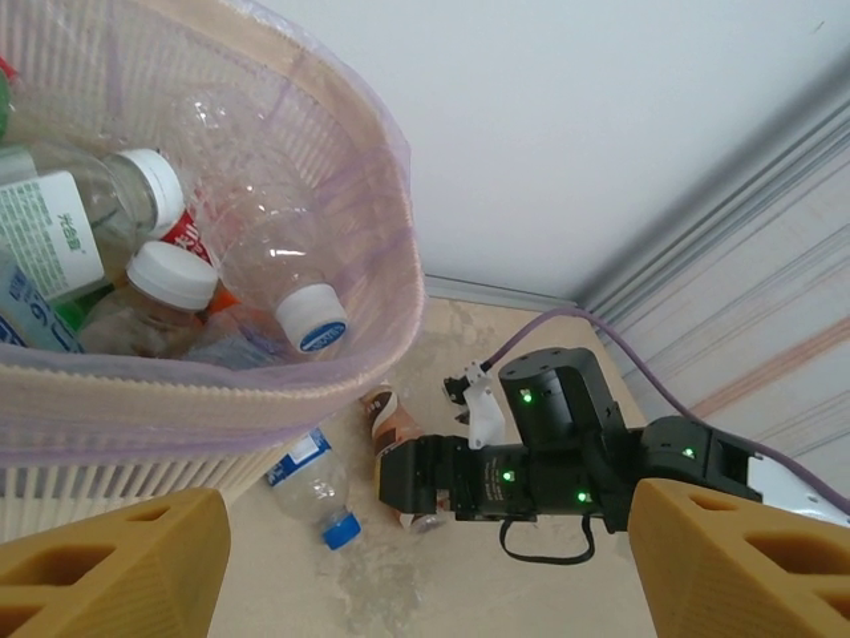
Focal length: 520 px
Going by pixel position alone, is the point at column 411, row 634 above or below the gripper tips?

below

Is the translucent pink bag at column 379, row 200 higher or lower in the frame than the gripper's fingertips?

higher

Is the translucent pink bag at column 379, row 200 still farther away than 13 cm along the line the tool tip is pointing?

yep

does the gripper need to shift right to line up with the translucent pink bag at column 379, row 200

nope

